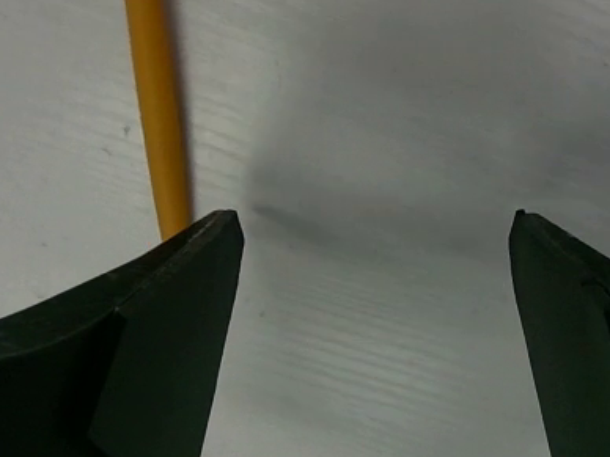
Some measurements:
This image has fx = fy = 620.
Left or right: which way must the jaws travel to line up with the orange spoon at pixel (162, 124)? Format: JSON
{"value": "left"}

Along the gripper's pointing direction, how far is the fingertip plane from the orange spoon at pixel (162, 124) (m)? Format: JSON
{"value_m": 0.018}

